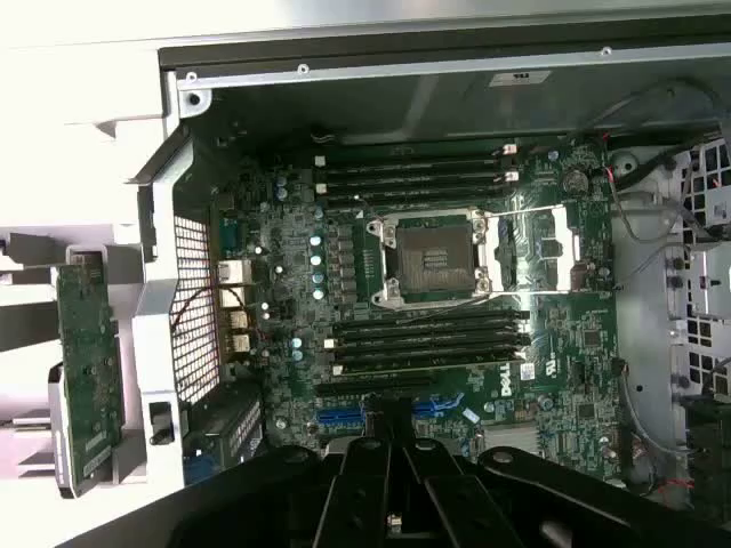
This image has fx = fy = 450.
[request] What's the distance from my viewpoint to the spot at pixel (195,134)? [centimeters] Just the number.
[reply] 21.8
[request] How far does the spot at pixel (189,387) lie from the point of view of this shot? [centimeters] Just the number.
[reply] 25.4
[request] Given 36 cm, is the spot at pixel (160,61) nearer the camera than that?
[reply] Yes
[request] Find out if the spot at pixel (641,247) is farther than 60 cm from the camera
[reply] No
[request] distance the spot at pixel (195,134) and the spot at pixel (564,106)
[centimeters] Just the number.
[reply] 23.0
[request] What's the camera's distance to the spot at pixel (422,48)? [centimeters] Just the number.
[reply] 20.3
